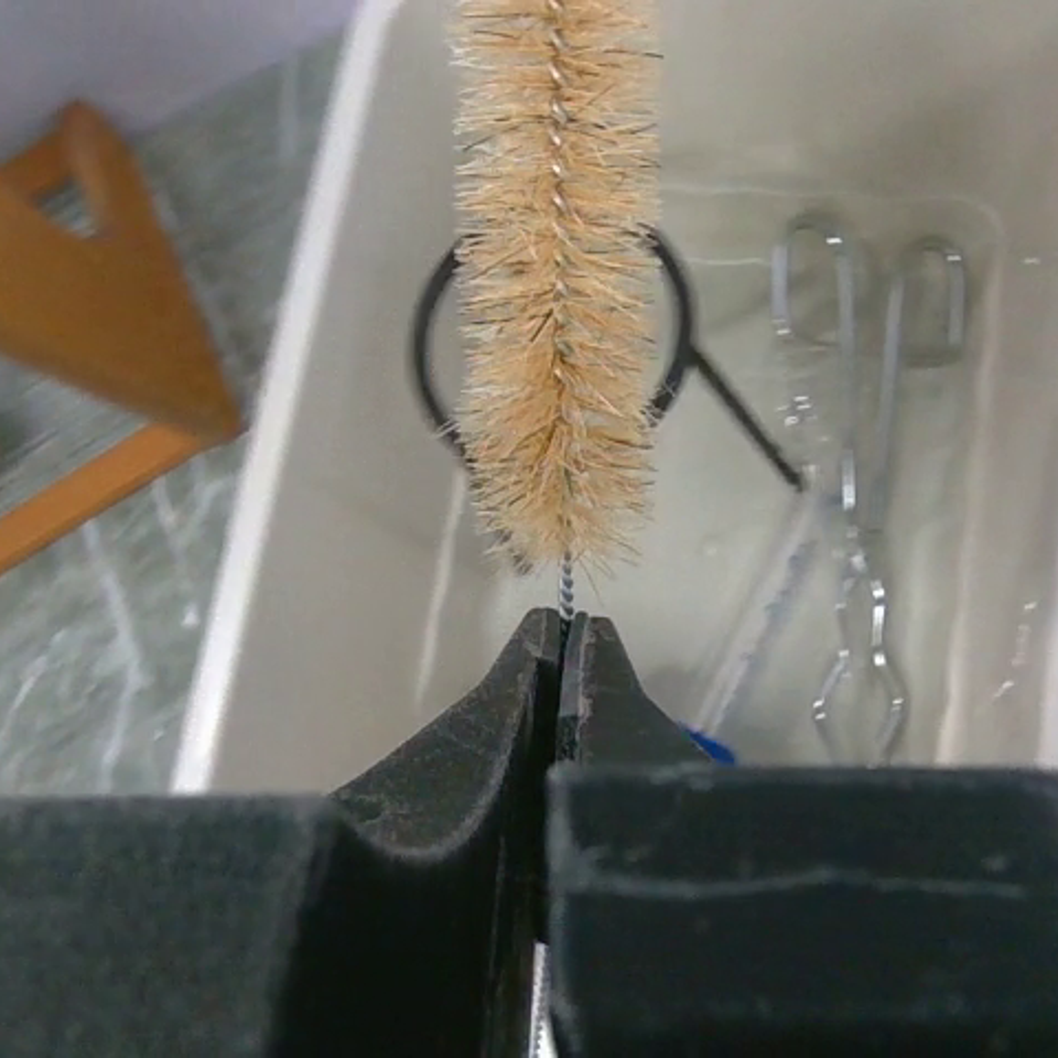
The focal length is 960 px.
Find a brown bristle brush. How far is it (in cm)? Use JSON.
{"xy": [556, 126], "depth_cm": 12.6}
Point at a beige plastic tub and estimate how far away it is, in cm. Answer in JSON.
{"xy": [933, 115], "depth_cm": 29.4}
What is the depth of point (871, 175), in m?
0.327
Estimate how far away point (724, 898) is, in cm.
3.2
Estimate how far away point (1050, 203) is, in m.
0.267
